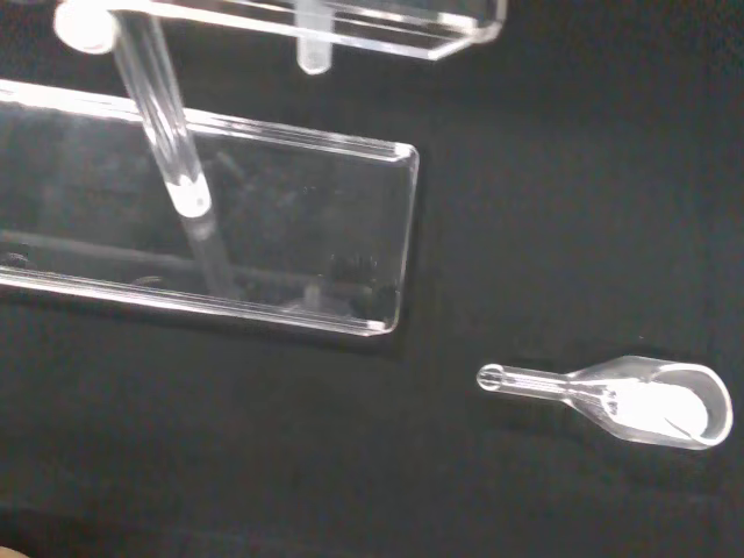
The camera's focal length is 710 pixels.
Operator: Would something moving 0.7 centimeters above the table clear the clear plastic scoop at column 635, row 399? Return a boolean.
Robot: False
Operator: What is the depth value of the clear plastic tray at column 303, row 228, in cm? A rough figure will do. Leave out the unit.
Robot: 33
